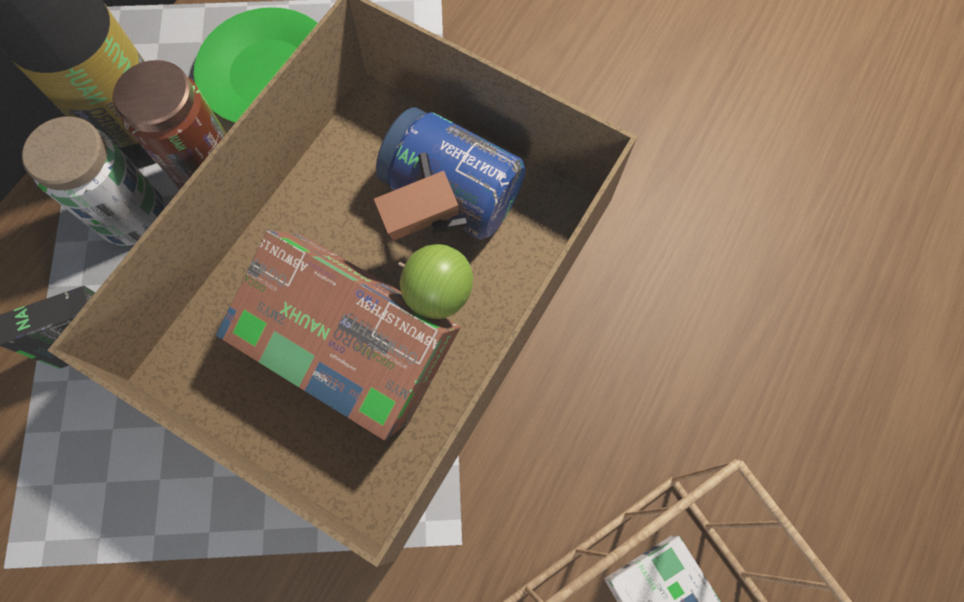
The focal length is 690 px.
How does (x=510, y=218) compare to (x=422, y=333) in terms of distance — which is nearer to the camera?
(x=422, y=333)

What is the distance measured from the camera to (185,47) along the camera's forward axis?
0.758 meters

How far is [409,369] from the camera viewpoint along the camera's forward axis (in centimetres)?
55.7

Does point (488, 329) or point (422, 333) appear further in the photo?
point (488, 329)

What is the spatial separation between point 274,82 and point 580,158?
28.6 centimetres

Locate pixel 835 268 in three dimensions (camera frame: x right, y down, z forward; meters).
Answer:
(0.349, -0.032, 0.683)

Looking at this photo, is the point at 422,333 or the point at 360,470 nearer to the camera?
the point at 422,333

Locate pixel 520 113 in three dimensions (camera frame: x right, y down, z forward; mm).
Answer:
(36, -176, 650)

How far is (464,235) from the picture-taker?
2.252 feet

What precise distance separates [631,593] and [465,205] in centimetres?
35.5

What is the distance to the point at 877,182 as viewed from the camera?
0.713 m

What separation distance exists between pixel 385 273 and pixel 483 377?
0.459 ft

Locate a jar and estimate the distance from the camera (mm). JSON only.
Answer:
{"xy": [92, 179], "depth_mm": 580}

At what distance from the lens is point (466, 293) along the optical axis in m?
0.558

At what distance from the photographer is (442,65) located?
2.136ft

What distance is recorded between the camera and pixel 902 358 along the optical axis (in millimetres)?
654

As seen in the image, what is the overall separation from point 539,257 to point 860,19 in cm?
47.0

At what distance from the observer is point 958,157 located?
72.3 cm
